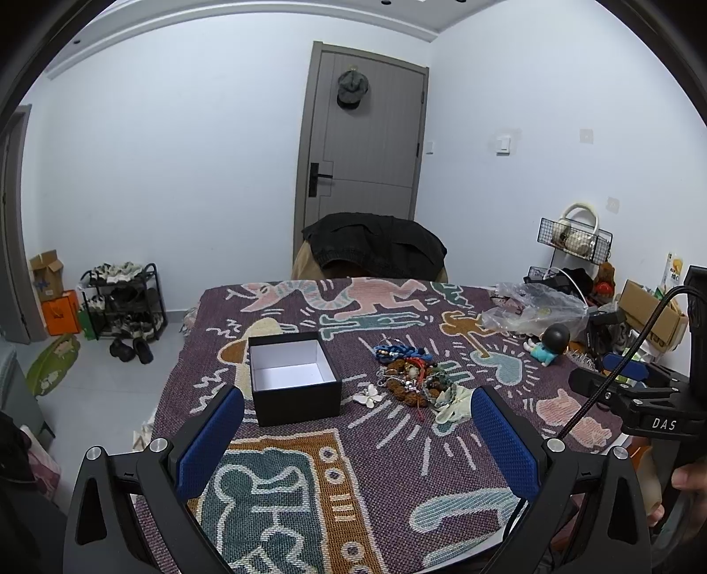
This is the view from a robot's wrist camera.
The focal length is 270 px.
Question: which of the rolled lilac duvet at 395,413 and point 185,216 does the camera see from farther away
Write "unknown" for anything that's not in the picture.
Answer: unknown

